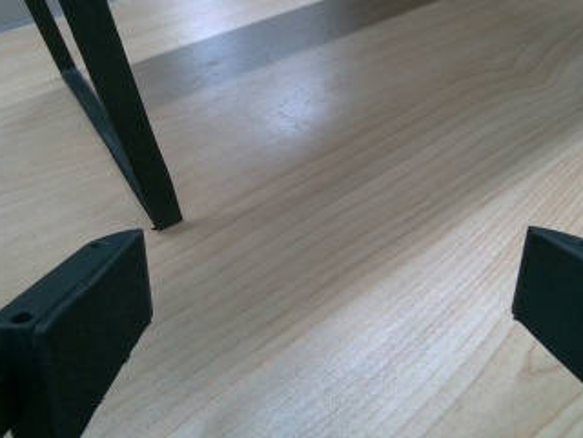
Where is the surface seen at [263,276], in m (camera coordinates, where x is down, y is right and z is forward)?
(0.018, -0.009, 0.125)

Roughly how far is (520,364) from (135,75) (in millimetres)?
234

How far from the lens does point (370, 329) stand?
110mm

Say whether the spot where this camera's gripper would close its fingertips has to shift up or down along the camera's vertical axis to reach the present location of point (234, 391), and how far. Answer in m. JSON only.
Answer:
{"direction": "down", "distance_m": 0.036}

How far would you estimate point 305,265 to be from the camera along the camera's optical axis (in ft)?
0.419

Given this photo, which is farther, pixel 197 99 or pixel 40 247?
pixel 197 99

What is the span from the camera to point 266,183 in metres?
0.157

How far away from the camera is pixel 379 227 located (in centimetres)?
13.7

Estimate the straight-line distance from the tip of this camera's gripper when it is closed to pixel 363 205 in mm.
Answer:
39

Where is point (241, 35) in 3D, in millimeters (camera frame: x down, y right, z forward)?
(-123, -34, 266)

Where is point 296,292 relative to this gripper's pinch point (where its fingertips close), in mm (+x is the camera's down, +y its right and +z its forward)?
(15, -7, 7)

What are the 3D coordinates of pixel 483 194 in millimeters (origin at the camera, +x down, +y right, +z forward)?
(-9, 71, 146)

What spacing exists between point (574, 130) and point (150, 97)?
0.205 meters

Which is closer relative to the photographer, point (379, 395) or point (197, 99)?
point (379, 395)

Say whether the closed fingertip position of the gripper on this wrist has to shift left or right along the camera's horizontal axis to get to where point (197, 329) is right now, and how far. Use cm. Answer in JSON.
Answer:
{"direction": "left", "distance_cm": 3.6}

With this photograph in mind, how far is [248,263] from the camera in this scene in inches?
5.09

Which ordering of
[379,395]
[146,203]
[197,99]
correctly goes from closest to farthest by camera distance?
[379,395] → [146,203] → [197,99]

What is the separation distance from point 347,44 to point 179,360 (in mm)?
213

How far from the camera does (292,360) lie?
4.15 inches

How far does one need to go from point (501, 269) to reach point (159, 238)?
113 mm

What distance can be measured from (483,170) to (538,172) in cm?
2.0

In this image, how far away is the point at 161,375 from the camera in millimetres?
104

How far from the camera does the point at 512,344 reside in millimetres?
105

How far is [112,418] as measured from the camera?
0.097m

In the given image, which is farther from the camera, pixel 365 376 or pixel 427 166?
pixel 427 166

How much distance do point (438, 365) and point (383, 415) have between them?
0.020 m

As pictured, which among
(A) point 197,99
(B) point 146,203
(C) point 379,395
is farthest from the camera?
(A) point 197,99
